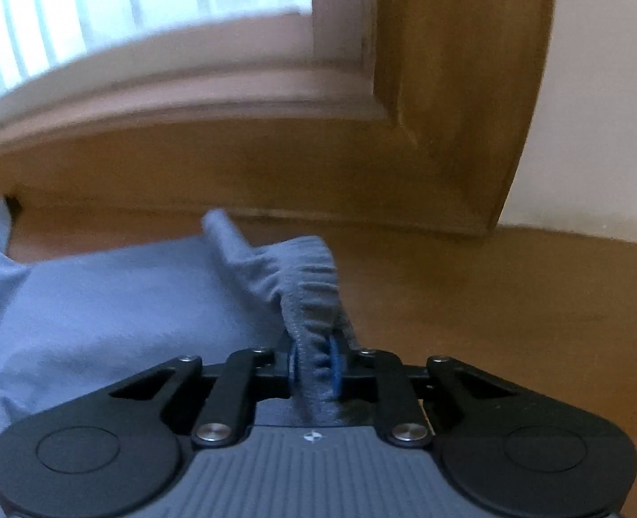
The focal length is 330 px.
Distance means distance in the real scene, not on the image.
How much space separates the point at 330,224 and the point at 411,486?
221 mm

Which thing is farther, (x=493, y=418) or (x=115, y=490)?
(x=493, y=418)

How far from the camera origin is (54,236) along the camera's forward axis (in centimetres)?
26.9

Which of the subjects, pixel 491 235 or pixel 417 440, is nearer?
pixel 417 440

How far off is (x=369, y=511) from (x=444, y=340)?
0.546ft

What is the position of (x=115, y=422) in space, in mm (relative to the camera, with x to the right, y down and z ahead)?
(-41, 33, 53)

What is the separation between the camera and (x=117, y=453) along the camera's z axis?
0.045 meters

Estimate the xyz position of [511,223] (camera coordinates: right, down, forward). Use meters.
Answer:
(0.164, -0.031, 0.249)

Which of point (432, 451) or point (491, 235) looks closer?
point (432, 451)

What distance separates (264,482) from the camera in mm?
45

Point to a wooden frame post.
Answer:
(461, 95)

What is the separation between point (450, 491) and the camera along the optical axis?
4.1cm

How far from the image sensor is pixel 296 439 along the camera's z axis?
56 millimetres

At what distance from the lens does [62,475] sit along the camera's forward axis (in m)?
0.035

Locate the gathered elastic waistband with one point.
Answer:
(314, 283)

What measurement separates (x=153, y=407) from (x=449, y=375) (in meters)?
0.074

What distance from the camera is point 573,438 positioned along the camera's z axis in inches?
1.76

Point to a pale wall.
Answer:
(609,118)

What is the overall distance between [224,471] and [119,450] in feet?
0.068

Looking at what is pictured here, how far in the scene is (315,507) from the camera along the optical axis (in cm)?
4.0
